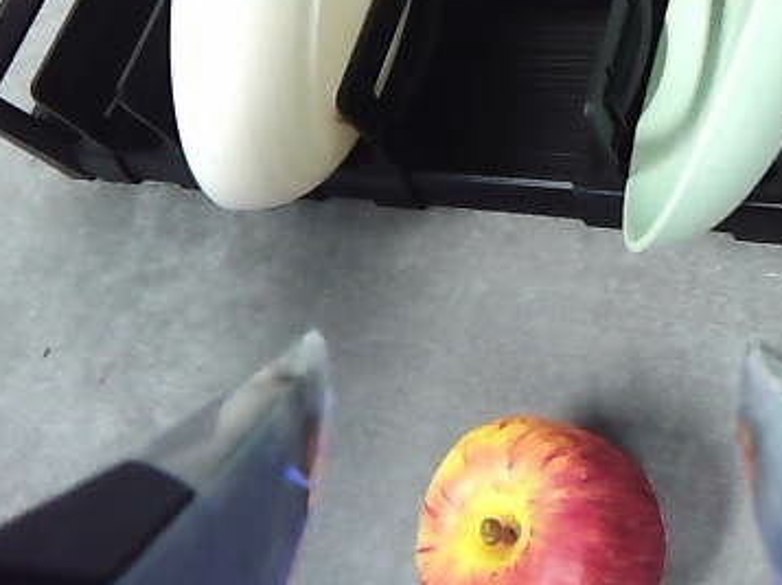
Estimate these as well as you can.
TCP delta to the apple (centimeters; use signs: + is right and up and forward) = 0.3, -11.6, 10.2
